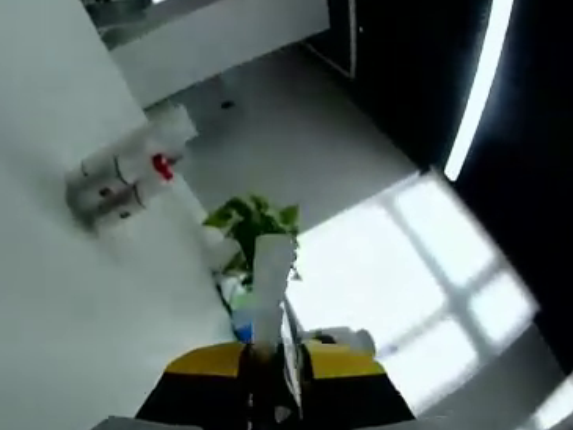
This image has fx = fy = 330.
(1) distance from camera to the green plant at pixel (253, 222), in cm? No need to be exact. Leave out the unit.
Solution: 116
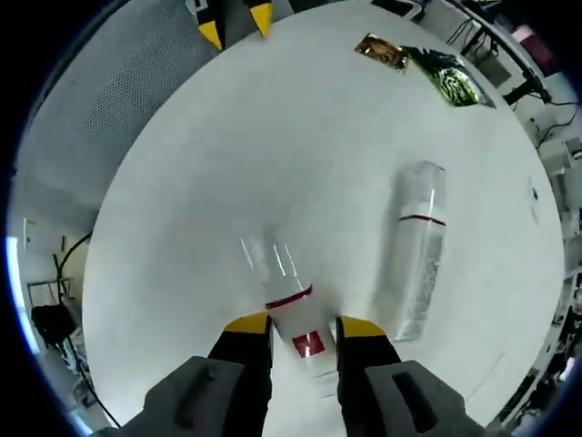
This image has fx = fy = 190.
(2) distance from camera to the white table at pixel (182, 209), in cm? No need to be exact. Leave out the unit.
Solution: 12
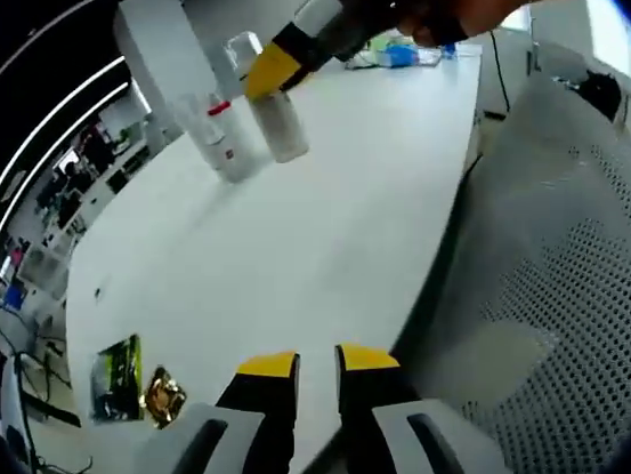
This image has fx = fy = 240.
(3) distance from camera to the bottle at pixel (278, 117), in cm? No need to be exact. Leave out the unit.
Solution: 17
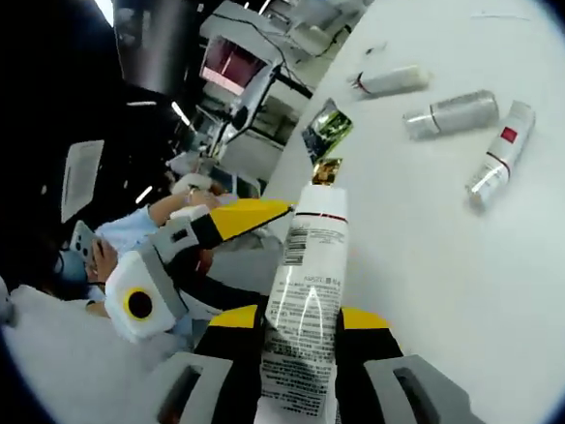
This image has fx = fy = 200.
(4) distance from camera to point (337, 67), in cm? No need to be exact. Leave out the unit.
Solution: 46
